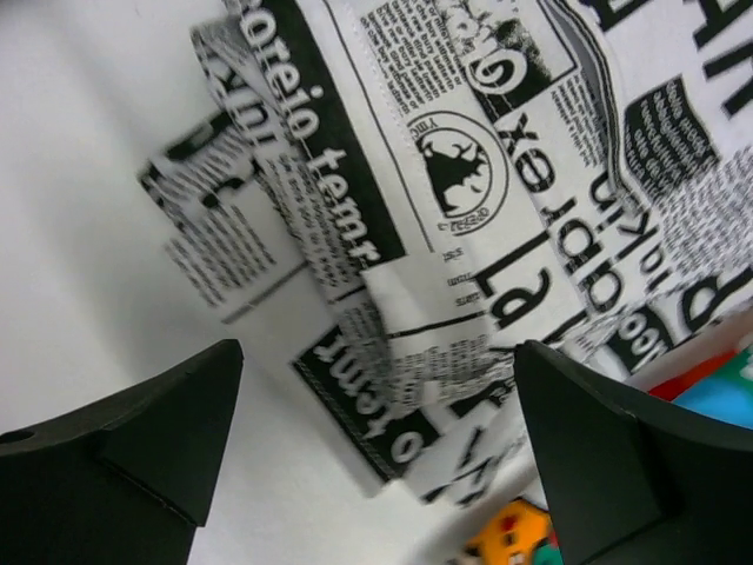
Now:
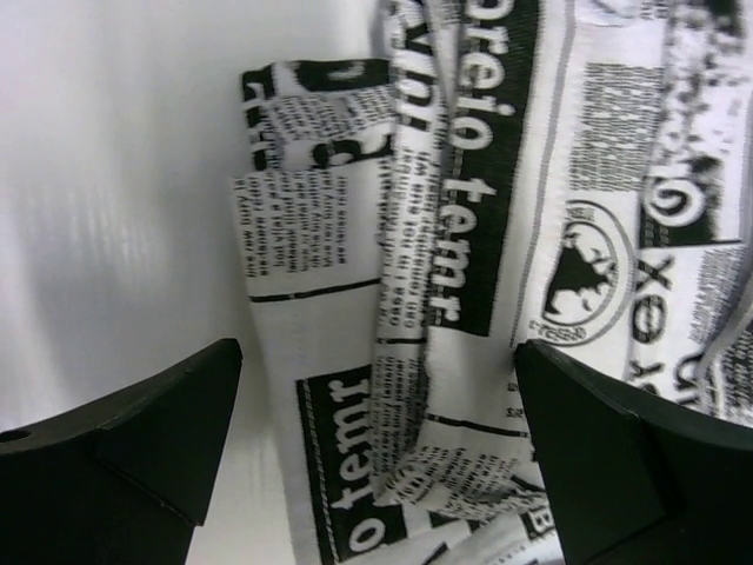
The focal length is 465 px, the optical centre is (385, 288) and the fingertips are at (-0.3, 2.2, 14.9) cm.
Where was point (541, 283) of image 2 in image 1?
[426, 193]
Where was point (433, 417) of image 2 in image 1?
[394, 335]
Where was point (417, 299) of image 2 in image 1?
[341, 259]
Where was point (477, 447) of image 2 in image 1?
[445, 341]
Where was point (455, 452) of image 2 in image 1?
[430, 352]
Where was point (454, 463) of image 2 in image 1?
[434, 360]
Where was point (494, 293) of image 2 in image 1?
[391, 221]
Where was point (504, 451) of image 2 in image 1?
[470, 333]
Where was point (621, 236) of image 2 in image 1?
[471, 122]
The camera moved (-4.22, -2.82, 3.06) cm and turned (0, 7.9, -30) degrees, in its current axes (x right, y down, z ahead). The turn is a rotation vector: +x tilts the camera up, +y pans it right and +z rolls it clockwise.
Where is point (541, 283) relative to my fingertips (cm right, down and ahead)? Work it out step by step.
Match in image 1: (426, 193)
Lens distortion: small
Corrected for the turn = (426, 193) rotated by (0, -7.9, 30) degrees = (406, 210)
Parallax in x = 406 − 541 = -135 px
Pixels from centre = 406 − 385 = 21 px
Depth = (focal length × move right − pixels from centre × move ahead) ÷ parallax = (465 × (-4.22) − 21 × 3.06) ÷ (-135) = (-1962.3 − 64.26) ÷ (-135) = -2026.56 ÷ (-135) = 15.0 cm
Right of the camera = (x − centre x) × depth ÷ focal length = (541 − 385) × 15.0 ÷ 465 = 5.0 cm
Down from the camera = (y − centre y) × depth ÷ focal length = (283 − 288) × 15.0 ÷ 465 = -0.2 cm
From the fingertips = (right, down, depth) − fingertips = (5.0, -0.2, 15.0) − (-0.3, 2.2, 14.9) = (5.3, -2.4, 0.1) cm
Between the fingers? no
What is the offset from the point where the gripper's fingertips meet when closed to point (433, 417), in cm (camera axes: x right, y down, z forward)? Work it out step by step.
Match in image 1: (394, 335)
Lens distortion: small
Corrected for the turn = (394, 335) rotated by (0, -7.9, 30) degrees = (307, 317)
Parallax in x = 307 − 433 = -126 px
Pixels from centre = 307 − 385 = -78 px
Depth = (focal length × move right − pixels from centre × move ahead) ÷ parallax = (465 × (-4.22) − (-78) × 3.06) ÷ (-126) = (-1962.3 − (-238.68)) ÷ (-126) = -1723.62 ÷ (-126) = 13.7 cm
Right of the camera = (x − centre x) × depth ÷ focal length = (433 − 385) × 13.7 ÷ 465 = 1.4 cm
Down from the camera = (y − centre y) × depth ÷ focal length = (417 − 288) × 13.7 ÷ 465 = 3.8 cm
From the fingertips = (right, down, depth) − fingertips = (1.4, 3.8, 13.7) − (-0.3, 2.2, 14.9) = (1.7, 1.6, -1.2) cm
Between the fingers? yes
